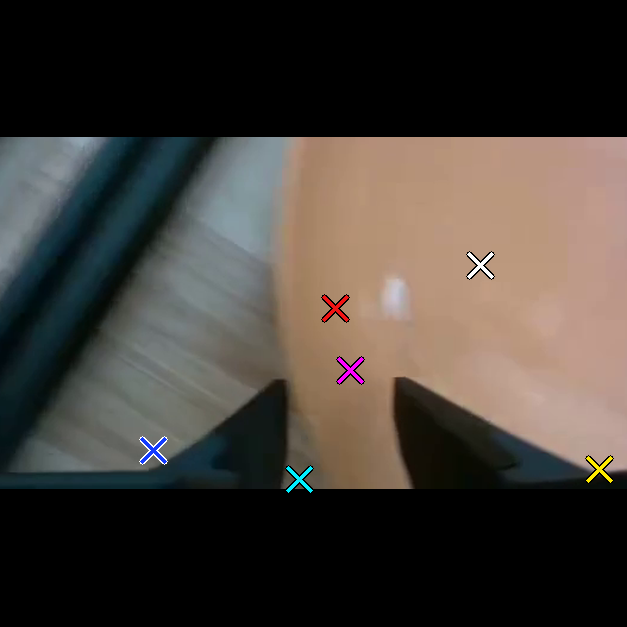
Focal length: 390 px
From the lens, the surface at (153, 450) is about 12.0 cm away.
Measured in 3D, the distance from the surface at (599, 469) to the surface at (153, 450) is 15.9 cm.
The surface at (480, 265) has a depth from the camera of 13.3 cm.
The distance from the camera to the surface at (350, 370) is 12.4 cm.
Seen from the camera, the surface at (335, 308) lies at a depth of 12.4 cm.
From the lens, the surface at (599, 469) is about 14.1 cm away.
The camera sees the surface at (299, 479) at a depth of 12.3 cm.
